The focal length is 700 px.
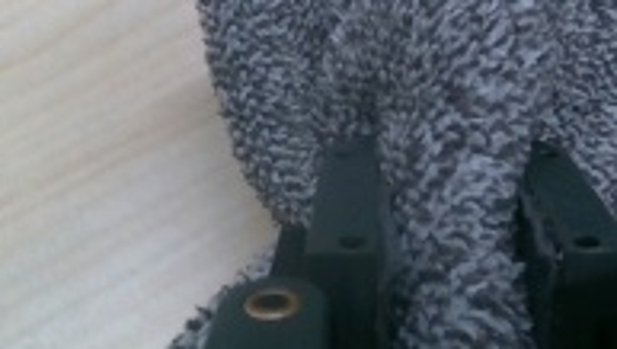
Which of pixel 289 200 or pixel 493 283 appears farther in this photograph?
pixel 289 200

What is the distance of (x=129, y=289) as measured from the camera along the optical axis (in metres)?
0.162

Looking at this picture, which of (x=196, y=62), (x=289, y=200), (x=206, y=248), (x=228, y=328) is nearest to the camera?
(x=228, y=328)

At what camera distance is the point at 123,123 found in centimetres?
18.0

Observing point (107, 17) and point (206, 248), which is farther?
point (107, 17)

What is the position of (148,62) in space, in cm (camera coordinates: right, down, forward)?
(-4.2, -3.0, 18.7)

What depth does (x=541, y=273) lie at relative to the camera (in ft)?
0.226

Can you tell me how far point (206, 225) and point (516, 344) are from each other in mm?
108

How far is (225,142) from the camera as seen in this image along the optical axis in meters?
0.179

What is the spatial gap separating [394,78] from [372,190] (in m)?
0.019

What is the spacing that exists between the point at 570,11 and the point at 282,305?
5.7 centimetres

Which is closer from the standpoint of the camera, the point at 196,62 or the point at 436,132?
the point at 436,132

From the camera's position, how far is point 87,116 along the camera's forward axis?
0.180 meters

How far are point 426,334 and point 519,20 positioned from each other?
0.041 m

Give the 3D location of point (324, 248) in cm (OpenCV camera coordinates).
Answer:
(0.2, 0.7, 7.0)

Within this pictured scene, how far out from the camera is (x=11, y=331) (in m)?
0.158

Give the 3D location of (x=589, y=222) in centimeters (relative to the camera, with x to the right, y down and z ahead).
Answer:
(2.9, 0.5, 7.0)

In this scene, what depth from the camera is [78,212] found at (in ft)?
0.556

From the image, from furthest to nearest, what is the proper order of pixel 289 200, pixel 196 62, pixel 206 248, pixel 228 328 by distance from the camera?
pixel 196 62 → pixel 206 248 → pixel 289 200 → pixel 228 328

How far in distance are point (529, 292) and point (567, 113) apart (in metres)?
0.030

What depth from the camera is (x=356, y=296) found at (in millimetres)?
69

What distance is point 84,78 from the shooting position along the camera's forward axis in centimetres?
18.4

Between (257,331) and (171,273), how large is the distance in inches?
4.08
